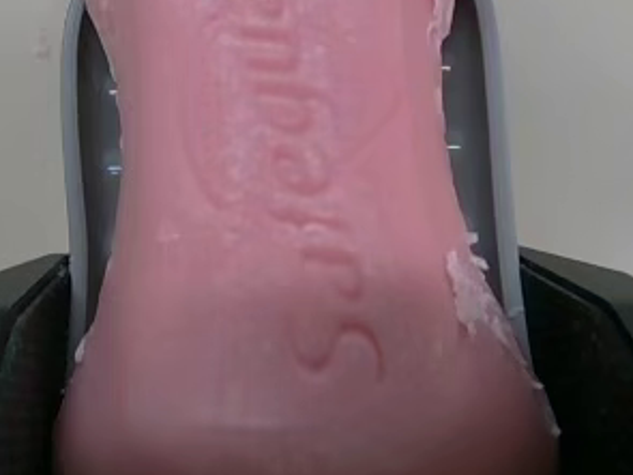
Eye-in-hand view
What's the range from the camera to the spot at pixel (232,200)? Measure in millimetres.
~76 mm
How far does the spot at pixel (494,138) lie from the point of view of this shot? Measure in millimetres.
~99 mm
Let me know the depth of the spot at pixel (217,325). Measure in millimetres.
~72 mm
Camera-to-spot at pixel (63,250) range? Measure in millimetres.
~97 mm
